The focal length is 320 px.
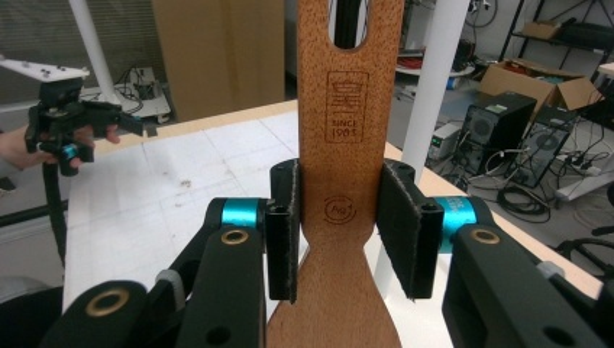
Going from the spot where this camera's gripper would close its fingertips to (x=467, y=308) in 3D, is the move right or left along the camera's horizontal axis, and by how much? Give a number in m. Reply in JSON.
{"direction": "right", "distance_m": 0.025}

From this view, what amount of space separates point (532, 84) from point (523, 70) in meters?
0.390

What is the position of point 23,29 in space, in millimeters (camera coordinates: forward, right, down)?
(2060, -1858, -944)

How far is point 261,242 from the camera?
0.220ft

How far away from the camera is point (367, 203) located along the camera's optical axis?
0.098 m

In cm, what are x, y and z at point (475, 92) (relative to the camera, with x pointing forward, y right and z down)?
(285.9, 154.3, -74.3)

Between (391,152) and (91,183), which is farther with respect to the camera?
(391,152)

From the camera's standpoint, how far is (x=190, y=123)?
2.471 ft

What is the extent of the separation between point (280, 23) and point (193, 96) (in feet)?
2.348

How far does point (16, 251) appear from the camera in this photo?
3.974 feet

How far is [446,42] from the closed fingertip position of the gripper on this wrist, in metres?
0.142

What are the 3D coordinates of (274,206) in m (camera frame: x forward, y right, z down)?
(0.076, -0.008, 0.008)

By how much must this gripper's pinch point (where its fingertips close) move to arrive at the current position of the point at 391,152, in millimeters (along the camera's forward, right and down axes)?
(526, 164, -48)

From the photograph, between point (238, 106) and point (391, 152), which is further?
point (238, 106)

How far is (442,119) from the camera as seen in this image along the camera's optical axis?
2.360m

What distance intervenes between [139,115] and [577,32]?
10.486 ft

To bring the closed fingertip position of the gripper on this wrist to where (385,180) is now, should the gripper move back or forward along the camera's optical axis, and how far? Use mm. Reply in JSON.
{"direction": "back", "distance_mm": 18}

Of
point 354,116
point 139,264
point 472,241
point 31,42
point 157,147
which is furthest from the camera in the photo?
point 31,42

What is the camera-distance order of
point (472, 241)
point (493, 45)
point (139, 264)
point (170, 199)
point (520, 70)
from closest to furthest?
point (472, 241)
point (139, 264)
point (170, 199)
point (520, 70)
point (493, 45)

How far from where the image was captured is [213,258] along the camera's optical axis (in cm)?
6.1

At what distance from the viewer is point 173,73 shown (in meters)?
1.889

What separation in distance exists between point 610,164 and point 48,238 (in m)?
2.657

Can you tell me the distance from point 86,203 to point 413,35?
317.5 centimetres

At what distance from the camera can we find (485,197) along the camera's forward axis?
1.585m

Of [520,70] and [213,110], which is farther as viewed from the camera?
[520,70]

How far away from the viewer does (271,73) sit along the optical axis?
6.981ft

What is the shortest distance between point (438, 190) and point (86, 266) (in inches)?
20.68
